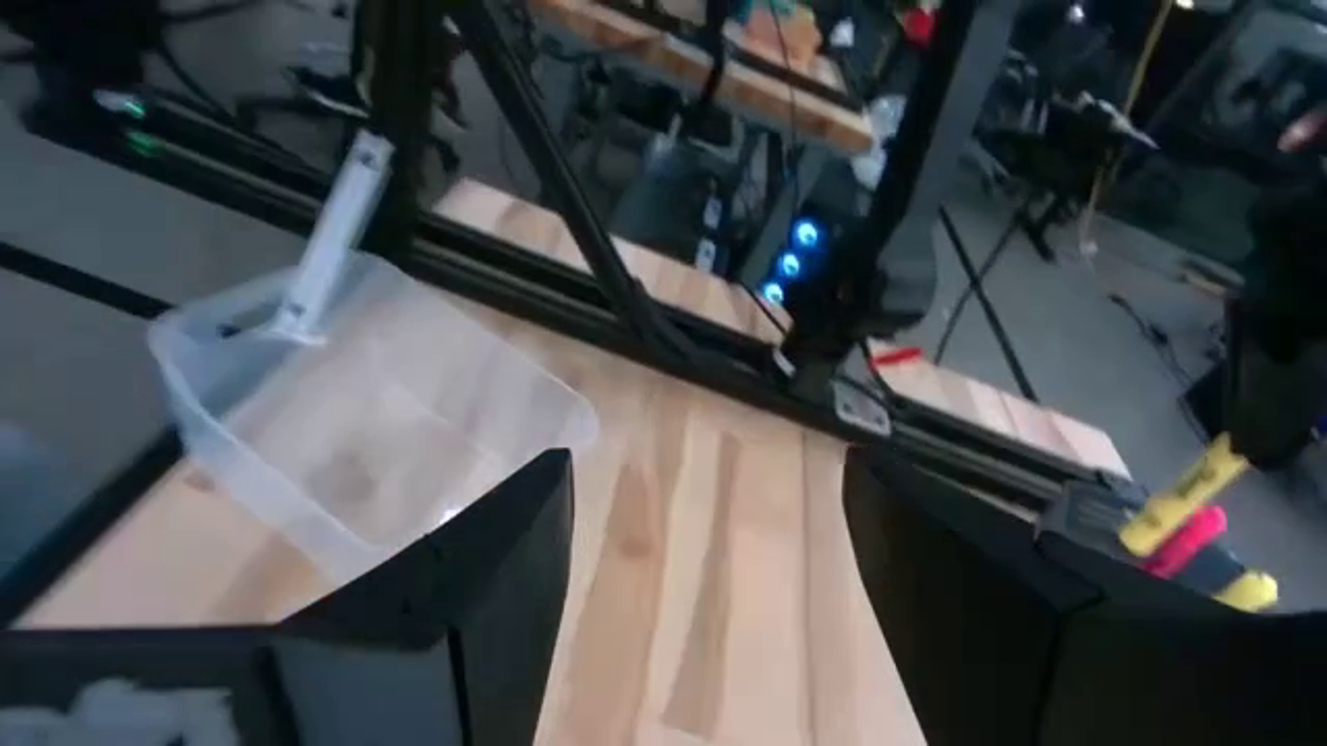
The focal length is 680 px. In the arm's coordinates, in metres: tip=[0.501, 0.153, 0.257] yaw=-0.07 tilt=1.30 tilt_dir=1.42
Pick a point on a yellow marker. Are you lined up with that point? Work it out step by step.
Yellow marker: at (1168, 508)
Going straight down, the gripper lands: below the picture
Gap right in the picture ~ 0.353 m
Gap up in the picture ~ 0.200 m
Picture right, in the arm's axes = (cos(yaw), sin(yaw)) = (cos(-0.07), sin(-0.07)) = (0.998, -0.070)
Picture up, in the arm's axes = (-sin(yaw), cos(yaw)) = (0.070, 0.998)
Move = gap right * picture right + gap up * picture up = 0.353 * (0.998, -0.070) + 0.200 * (0.070, 0.998) = (0.366, 0.175) m
Goal = tip + move = (0.501, 0.153) + (0.366, 0.175) = (0.867, 0.328) m
Length of the move = sqrt(0.366**2 + 0.175**2) = 0.406 m
Lined up (within 0.02 m)? 0.406 >= 0.02, so no
